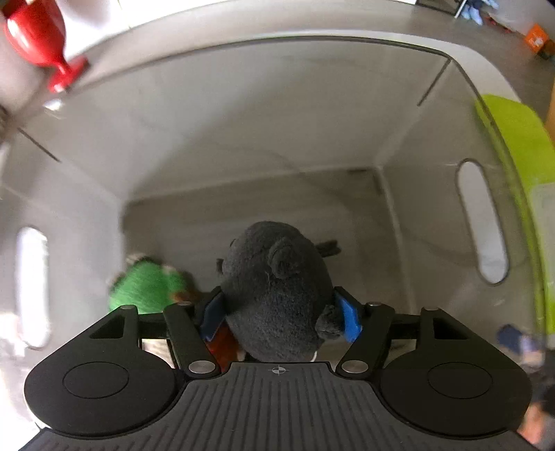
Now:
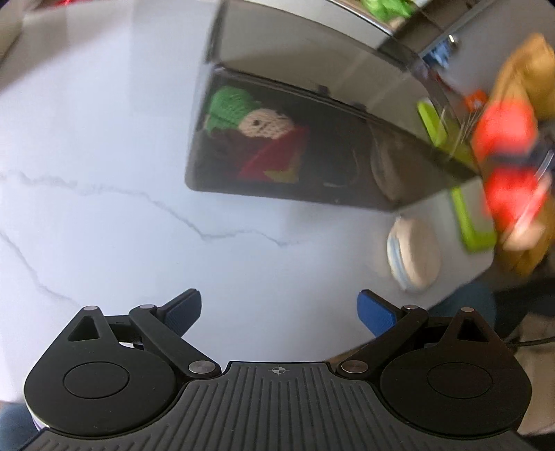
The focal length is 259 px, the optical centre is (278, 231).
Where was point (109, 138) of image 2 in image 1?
[70, 321]
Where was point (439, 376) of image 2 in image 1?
on the gripper
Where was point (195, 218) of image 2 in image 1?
hidden
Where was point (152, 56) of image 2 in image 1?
[80, 199]
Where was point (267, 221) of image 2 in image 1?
hidden
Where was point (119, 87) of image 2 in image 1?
[62, 257]
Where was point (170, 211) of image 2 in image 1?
hidden
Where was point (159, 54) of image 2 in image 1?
[85, 194]
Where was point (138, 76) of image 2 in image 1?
[73, 237]
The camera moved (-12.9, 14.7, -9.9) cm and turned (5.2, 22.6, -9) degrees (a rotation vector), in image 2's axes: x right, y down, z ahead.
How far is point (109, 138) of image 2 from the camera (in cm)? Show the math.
Match in image 1: (70, 321)
Lens distortion: too large to triangulate
Estimated depth ≈ 18.1 cm
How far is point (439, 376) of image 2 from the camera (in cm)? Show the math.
Match in image 1: it moves with the camera, so can't triangulate
Estimated depth ≈ 4.9 cm
